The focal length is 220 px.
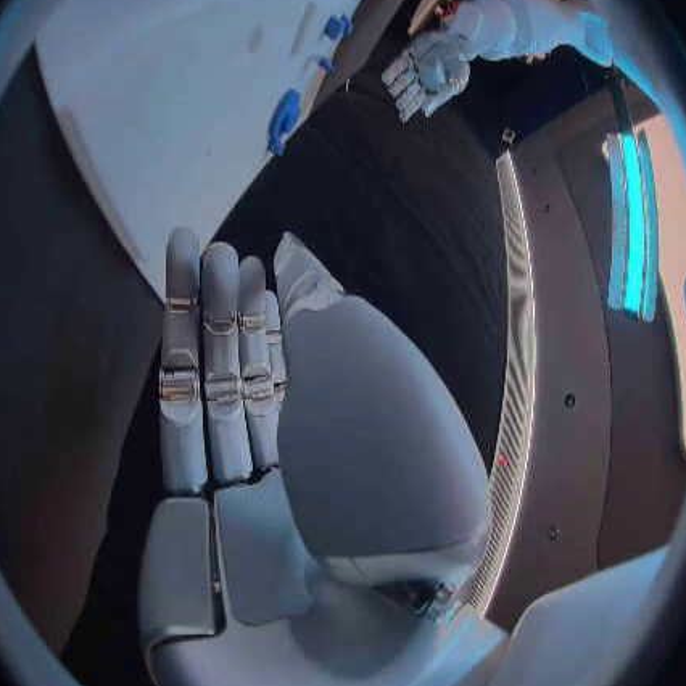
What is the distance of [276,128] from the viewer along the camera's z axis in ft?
0.741

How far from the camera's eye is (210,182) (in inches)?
6.64

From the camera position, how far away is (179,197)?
0.130 m

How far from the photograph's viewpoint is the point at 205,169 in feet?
0.484

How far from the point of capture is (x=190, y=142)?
0.106 m

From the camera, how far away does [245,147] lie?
197 mm

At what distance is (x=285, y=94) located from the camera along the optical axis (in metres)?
0.195

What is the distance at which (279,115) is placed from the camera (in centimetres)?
20.8
